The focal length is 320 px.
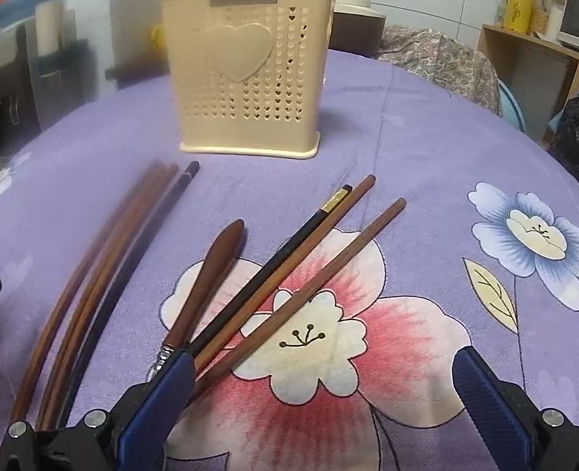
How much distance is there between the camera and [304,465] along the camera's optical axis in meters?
0.104

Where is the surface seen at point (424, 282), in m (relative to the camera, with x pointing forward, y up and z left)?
(0.175, -0.027, -0.079)

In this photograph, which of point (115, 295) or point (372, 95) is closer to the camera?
point (115, 295)

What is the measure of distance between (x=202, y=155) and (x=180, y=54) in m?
0.097

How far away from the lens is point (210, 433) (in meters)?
0.113

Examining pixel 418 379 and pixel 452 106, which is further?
pixel 452 106

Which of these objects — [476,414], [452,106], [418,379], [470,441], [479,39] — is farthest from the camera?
[479,39]

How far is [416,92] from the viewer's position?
459mm

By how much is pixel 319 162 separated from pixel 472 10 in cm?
123.8

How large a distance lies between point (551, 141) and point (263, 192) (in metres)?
0.764

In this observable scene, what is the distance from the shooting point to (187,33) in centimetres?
21.4

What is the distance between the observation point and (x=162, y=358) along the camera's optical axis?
0.138m

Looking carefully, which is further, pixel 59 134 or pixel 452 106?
pixel 452 106

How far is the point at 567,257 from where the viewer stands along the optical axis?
19.1 cm

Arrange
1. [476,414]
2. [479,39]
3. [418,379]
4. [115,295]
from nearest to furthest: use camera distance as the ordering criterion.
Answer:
[476,414] < [418,379] < [115,295] < [479,39]

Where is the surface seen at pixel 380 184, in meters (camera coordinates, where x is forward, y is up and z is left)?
(0.251, 0.042, -0.073)

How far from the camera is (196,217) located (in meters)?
0.217

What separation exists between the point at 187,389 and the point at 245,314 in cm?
5.7

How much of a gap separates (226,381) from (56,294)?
5.10 inches

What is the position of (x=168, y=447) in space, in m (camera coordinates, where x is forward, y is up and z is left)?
(0.107, -0.087, 0.053)

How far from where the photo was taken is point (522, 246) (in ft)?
0.655

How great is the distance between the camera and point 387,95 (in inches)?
17.17

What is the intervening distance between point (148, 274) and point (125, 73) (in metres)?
0.920
